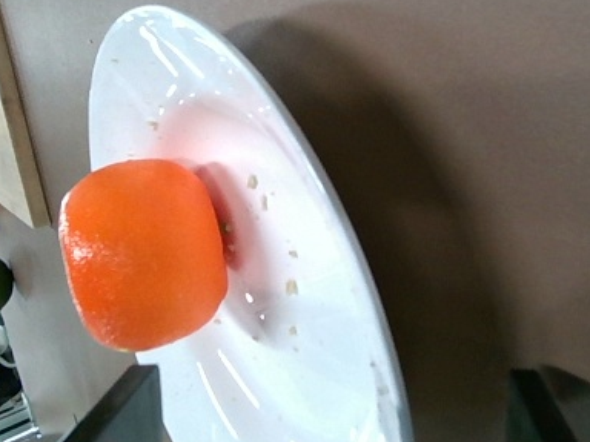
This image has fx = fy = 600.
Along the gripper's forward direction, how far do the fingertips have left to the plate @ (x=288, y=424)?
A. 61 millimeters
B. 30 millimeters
A. 61 millimeters
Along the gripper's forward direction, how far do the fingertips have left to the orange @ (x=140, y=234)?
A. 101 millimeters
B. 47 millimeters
B. 47 millimeters
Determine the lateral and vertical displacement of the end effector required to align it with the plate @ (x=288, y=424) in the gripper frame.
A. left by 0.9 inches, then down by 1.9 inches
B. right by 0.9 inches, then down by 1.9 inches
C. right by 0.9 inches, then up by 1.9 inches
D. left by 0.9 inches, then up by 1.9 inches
A. left by 0.9 inches, then down by 1.9 inches
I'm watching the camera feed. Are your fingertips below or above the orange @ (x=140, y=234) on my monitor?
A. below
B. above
A. below
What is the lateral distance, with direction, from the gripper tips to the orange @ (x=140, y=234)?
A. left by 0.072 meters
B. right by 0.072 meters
A. left by 0.072 meters
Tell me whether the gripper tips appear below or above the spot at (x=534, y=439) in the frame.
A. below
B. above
B. above
